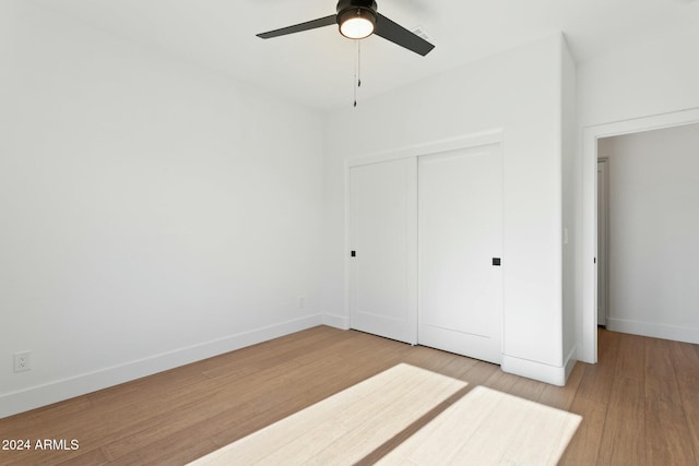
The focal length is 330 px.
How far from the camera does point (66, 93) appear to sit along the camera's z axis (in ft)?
8.18

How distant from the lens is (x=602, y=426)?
2.07 m

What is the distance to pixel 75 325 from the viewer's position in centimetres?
254

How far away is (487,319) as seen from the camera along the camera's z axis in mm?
3146

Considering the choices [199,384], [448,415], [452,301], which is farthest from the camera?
[452,301]

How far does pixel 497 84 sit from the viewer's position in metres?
3.00

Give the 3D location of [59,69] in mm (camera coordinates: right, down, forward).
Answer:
(-2144, -1212, 2465)

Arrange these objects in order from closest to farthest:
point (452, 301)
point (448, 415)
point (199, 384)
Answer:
point (448, 415) → point (199, 384) → point (452, 301)

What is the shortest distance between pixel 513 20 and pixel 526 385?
9.29ft

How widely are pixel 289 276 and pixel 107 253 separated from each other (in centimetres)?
191

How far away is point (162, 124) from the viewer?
9.82ft

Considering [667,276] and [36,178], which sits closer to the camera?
[36,178]

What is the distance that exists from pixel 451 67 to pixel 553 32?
860mm

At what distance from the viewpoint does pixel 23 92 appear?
2.32 meters

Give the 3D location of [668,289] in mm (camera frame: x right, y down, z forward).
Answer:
(3575, 636, 3730)

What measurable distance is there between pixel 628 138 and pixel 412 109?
8.66ft

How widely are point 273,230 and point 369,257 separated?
1191 mm

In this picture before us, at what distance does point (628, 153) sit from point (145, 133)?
17.0ft

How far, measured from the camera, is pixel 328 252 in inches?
175

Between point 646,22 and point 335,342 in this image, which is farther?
point 335,342

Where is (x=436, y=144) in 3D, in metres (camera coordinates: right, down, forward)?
(0.89, -0.91, 3.43)

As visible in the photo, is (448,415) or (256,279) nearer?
(448,415)

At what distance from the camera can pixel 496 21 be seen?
2541 millimetres
